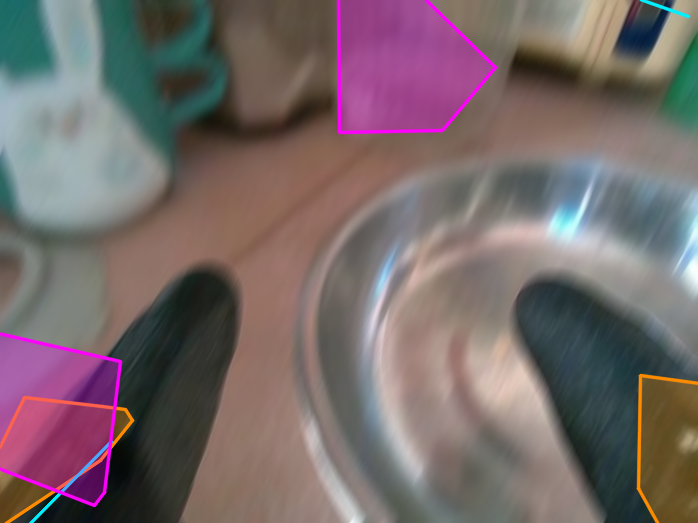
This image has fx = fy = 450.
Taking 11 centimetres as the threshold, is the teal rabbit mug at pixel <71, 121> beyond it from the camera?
Yep
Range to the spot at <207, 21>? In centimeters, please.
Approximately 18.6 centimetres
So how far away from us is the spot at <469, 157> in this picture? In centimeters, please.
Approximately 21.9 centimetres
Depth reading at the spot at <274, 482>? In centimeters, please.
Approximately 11.9 centimetres
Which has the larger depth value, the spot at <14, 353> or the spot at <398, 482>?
The spot at <14, 353>
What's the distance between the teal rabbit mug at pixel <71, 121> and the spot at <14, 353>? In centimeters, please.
Approximately 8.2 centimetres
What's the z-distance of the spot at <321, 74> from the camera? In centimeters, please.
Approximately 22.1 centimetres
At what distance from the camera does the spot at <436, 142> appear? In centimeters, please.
Approximately 22.1 centimetres
